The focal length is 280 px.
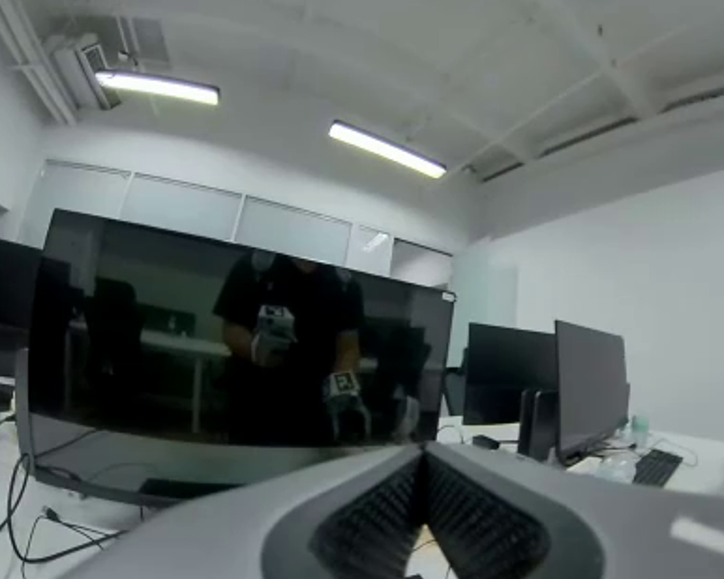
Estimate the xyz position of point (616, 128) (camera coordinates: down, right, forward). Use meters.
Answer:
(-1.643, 2.353, 1.853)

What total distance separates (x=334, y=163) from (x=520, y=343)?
9.485 ft

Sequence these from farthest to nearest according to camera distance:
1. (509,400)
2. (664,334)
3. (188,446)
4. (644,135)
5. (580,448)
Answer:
(644,135) > (664,334) > (509,400) > (580,448) > (188,446)

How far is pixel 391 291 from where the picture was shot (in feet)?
1.40

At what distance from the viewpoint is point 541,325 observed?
2.44 meters

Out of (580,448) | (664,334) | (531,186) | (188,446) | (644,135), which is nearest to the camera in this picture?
(188,446)

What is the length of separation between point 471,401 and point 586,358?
0.40 meters

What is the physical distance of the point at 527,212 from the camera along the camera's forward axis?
291.8cm

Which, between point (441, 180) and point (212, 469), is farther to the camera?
point (441, 180)

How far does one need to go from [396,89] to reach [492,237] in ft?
6.98

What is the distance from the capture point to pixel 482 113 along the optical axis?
2.57 metres

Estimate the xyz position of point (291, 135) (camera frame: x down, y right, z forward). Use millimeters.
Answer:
(-1707, -819, 2986)

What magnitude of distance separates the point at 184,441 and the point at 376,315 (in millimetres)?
309

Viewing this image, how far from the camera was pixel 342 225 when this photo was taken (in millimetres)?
3126

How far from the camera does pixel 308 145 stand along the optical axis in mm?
3046

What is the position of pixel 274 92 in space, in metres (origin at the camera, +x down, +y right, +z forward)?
(-2.255, -1.065, 2.927)

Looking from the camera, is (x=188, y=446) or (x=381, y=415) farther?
(x=381, y=415)

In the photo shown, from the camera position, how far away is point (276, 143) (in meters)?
2.93

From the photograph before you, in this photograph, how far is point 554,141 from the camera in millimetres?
2599

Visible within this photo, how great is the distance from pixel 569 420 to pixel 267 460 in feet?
2.35

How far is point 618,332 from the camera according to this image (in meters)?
1.71

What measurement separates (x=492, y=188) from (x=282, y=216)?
2.83m
